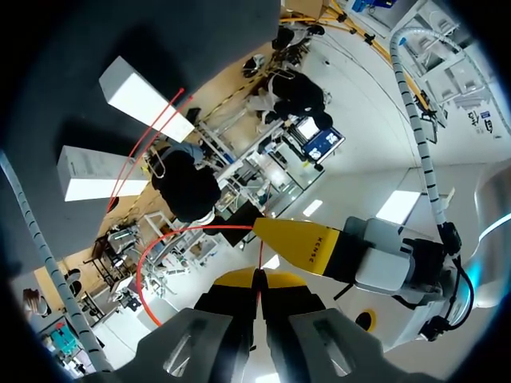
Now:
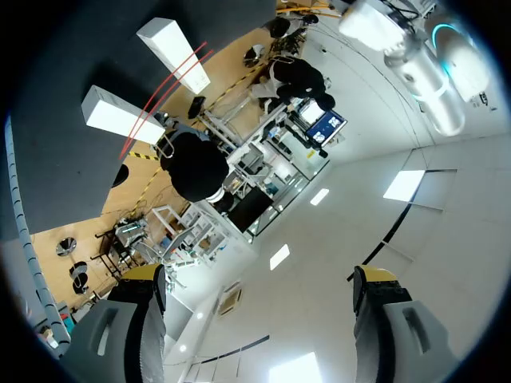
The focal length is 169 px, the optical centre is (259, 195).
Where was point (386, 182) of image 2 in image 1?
[381, 200]
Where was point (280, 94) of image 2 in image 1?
[278, 110]
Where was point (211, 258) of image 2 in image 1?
[201, 264]
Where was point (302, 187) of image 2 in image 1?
[295, 195]
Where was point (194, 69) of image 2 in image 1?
[173, 119]
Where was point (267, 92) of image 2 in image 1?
[265, 106]
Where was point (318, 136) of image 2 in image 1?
[315, 152]
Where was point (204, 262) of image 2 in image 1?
[195, 268]
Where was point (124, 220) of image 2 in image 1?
[116, 227]
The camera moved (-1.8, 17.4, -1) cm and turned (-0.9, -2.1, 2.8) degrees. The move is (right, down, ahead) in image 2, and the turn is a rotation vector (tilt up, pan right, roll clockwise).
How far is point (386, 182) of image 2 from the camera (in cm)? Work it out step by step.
Match in image 1: (381, 200)
Lens distortion: too large to triangulate
Estimated depth: about 224.6 cm
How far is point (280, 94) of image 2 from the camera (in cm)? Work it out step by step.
Match in image 1: (278, 110)
Lens distortion: too large to triangulate
Estimated depth: about 156.6 cm
